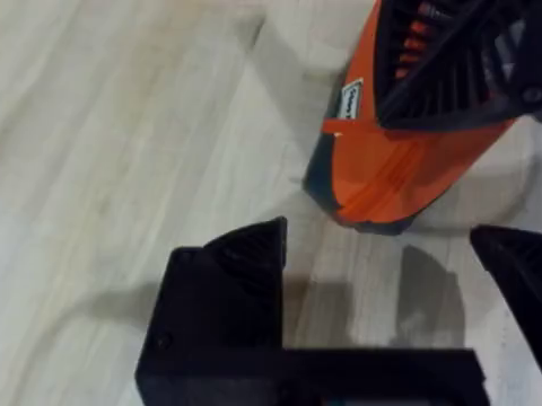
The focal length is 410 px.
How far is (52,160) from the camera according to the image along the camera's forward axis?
0.285 m

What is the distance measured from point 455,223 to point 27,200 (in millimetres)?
293

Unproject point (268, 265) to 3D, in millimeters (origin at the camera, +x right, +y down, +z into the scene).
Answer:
(-1, 24, 160)

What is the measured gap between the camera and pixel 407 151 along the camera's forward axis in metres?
0.219

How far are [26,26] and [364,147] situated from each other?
270 mm

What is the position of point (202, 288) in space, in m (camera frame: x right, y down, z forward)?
(-0.024, 0.031, 0.148)

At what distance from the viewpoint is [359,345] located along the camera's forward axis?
0.855 feet

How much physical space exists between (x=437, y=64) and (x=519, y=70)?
1.32 inches

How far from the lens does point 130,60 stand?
315 millimetres

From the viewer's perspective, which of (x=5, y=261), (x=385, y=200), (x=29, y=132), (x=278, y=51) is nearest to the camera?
(x=385, y=200)

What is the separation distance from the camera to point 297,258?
27.5 centimetres

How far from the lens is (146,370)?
0.118 metres

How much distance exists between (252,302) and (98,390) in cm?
15.5

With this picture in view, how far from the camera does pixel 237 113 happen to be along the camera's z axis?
0.307m

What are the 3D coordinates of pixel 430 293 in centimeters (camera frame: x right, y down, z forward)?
(10.9, 6.2, 27.5)

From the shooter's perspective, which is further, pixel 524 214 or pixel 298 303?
pixel 524 214

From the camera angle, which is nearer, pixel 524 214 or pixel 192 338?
pixel 192 338

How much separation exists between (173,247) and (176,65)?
0.141 metres

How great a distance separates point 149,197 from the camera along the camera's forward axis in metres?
0.281

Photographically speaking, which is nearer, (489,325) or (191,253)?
(191,253)

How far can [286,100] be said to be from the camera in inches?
12.37

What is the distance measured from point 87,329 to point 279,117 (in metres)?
0.191

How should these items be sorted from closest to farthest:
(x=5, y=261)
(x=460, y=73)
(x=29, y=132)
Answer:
(x=460, y=73), (x=5, y=261), (x=29, y=132)
